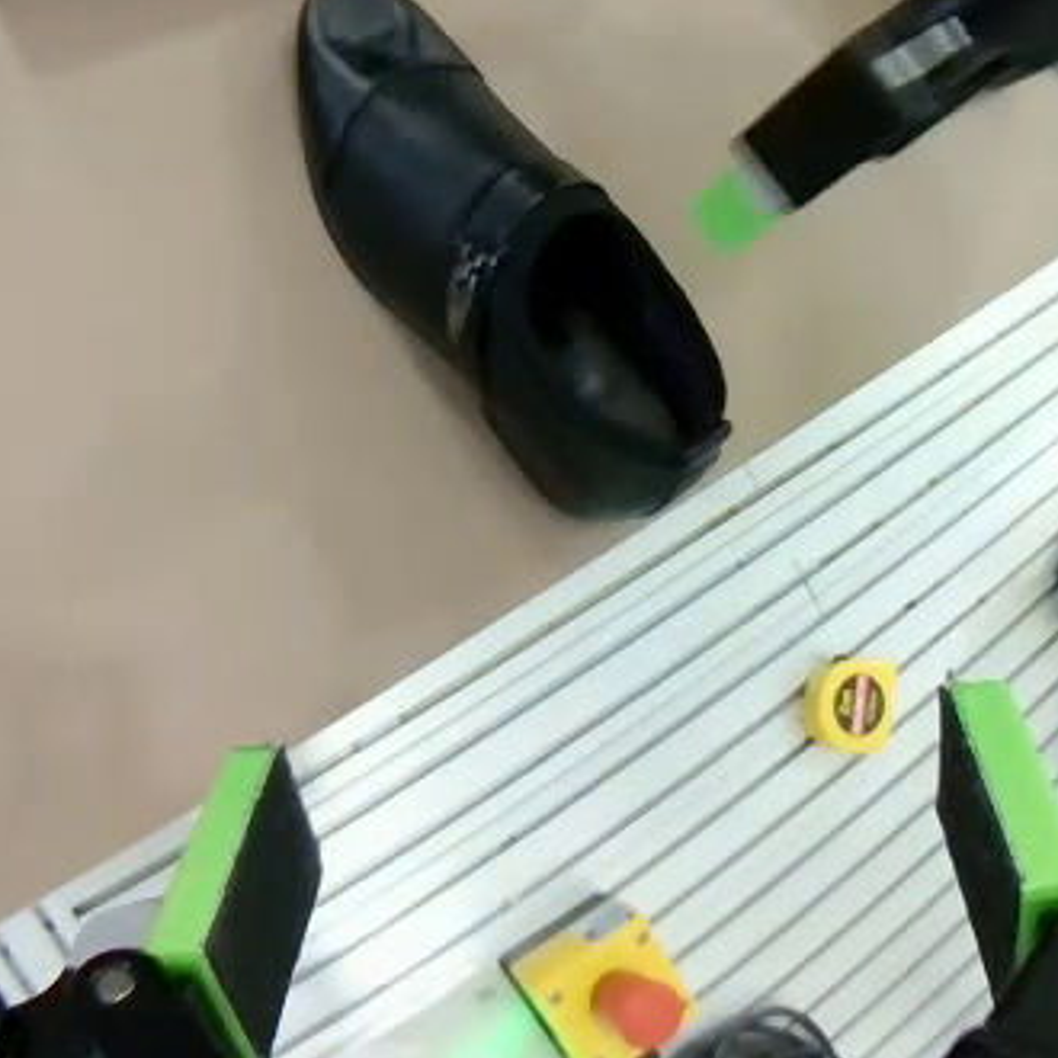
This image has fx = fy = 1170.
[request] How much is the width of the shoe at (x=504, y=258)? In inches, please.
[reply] Approx. 3.7 in
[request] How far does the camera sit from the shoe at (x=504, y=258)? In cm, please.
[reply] Approx. 43.7 cm
